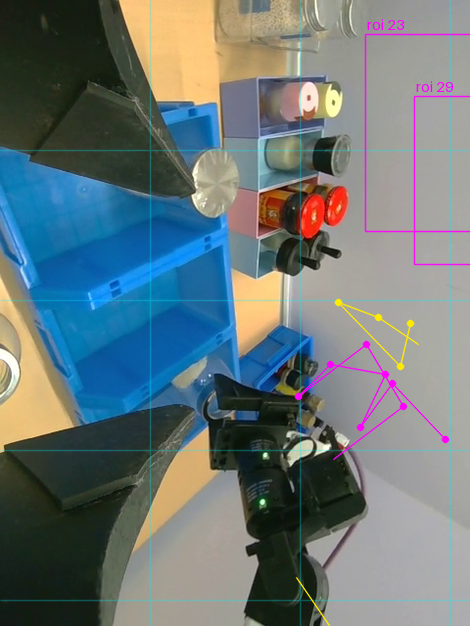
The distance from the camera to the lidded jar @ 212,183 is 38.4 centimeters.
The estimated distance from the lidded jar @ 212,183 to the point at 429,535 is 85.1 centimeters.
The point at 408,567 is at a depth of 75.6 centimeters.
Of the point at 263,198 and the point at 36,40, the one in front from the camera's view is the point at 36,40.
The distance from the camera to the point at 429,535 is 80.1 centimeters.
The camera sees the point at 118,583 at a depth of 7.6 centimeters.
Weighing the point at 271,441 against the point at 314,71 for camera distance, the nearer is the point at 271,441.
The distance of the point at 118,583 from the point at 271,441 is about 38.7 centimeters.
